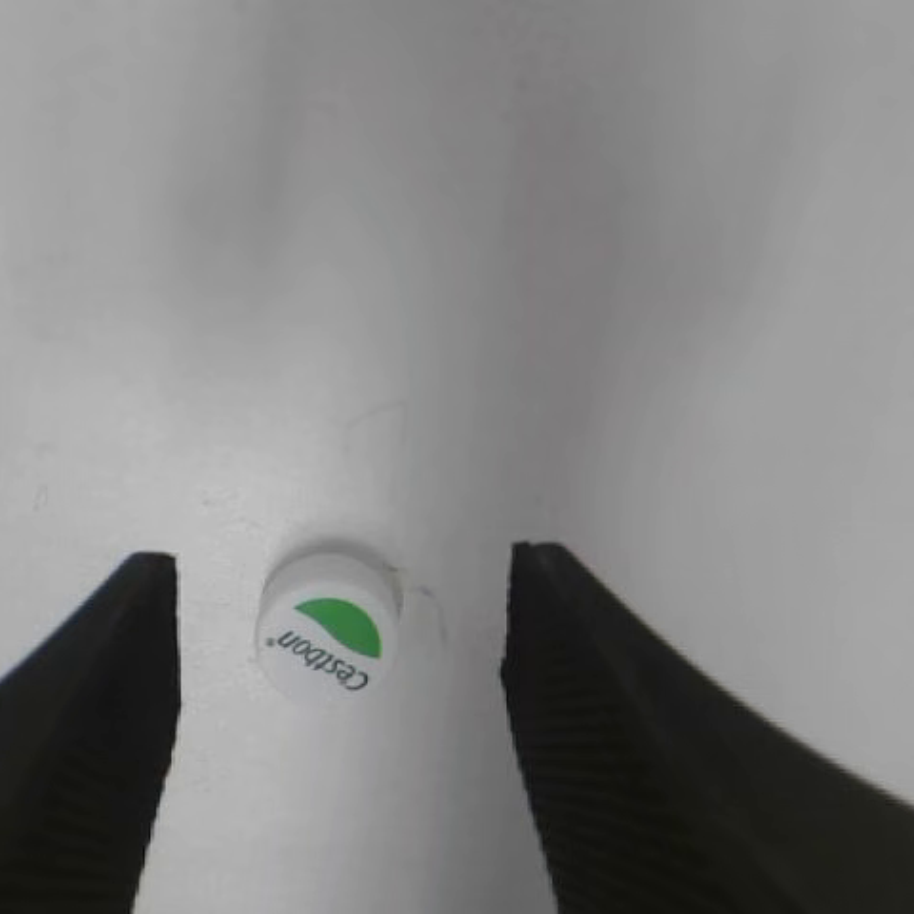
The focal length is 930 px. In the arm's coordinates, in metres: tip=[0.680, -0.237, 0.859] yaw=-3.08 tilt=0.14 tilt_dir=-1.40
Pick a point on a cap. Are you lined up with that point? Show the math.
Cap: pixel (328, 627)
Going straight down, the gripper lands at: (346, 426)
Offset right in the image ≈ -0.004 m
Offset up in the image ≈ -0.041 m
Image right, in the arm's axes = (cos(yaw), sin(yaw)) = (cos(-3.08), sin(-3.08)) = (-0.998, -0.062)
Image up, in the arm's axes = (-sin(yaw), cos(yaw)) = (0.062, -0.998)
Move = offset right × image right + offset up × image up = -0.004 × (-0.998, -0.062) + (-0.041) × (0.062, -0.998) = (0.001, 0.041) m
Target = tip + move = (0.680, -0.237) + (0.001, 0.041) = (0.681, -0.196) m
Distance to move = √(0.001² + 0.041²) = 0.041 m
Lined up (within 0.02 m)? 0.041 ≥ 0.02, so no
